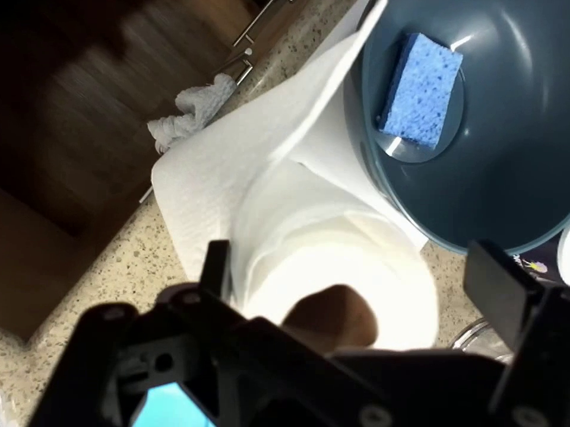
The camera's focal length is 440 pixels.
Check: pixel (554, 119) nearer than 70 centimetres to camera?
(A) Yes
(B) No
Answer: (A) Yes
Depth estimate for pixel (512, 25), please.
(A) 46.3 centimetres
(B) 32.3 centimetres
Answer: (A) 46.3 centimetres
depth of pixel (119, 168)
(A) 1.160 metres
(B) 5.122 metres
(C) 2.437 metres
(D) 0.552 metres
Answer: (A) 1.160 metres
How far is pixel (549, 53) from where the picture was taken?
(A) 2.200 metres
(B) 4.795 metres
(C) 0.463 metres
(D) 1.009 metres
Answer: (C) 0.463 metres
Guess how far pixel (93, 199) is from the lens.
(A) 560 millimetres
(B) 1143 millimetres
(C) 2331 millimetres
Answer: (B) 1143 millimetres
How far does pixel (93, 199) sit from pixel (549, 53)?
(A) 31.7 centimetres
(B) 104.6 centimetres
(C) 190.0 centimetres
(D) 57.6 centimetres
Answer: (B) 104.6 centimetres
